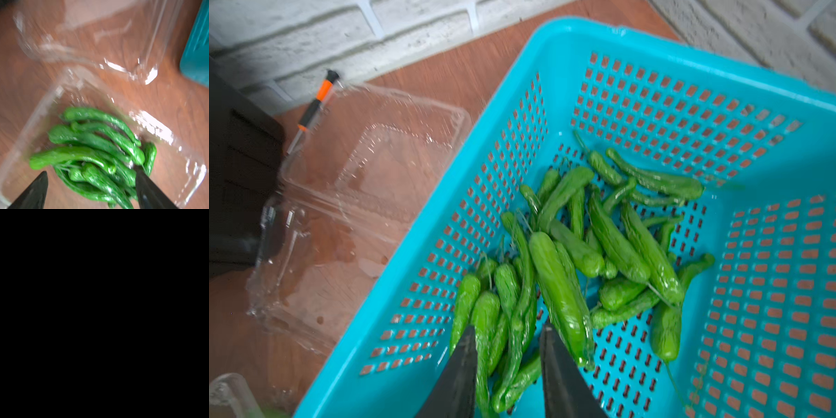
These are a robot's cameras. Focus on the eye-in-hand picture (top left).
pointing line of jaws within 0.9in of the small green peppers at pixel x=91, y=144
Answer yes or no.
yes
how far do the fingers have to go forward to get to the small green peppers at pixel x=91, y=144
approximately 4cm
